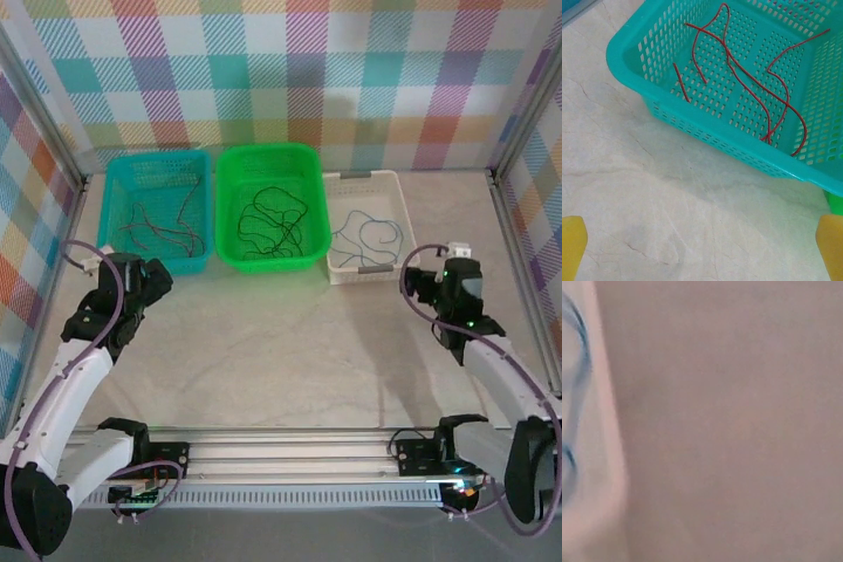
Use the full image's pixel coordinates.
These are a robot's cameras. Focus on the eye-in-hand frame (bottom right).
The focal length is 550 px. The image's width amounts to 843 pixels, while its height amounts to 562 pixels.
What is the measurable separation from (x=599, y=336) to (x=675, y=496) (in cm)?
8.9

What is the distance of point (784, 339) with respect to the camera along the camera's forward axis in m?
0.306

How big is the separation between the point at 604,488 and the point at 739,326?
0.581 ft

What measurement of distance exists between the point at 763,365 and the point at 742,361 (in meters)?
0.011

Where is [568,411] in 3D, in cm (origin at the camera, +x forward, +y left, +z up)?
(27.4, 6.7, 0.5)

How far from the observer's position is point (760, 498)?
24.9cm

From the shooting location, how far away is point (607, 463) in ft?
0.531

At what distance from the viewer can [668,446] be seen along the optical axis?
0.872 feet

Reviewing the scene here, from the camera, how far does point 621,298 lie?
0.327 metres

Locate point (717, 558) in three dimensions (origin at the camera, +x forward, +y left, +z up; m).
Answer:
(0.232, -0.006, -0.058)

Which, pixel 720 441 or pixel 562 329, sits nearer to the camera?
pixel 720 441

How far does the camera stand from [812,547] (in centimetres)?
23.5

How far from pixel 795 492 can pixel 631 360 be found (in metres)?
0.113

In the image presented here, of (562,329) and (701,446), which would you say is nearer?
(701,446)

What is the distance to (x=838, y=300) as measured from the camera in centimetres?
32.3

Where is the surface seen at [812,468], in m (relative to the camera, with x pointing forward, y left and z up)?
(0.258, -0.051, -0.022)

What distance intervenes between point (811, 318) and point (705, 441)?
100mm

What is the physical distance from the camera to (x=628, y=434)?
270 mm

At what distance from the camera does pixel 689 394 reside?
28.5 cm

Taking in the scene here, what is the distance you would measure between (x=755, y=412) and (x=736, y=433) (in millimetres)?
16
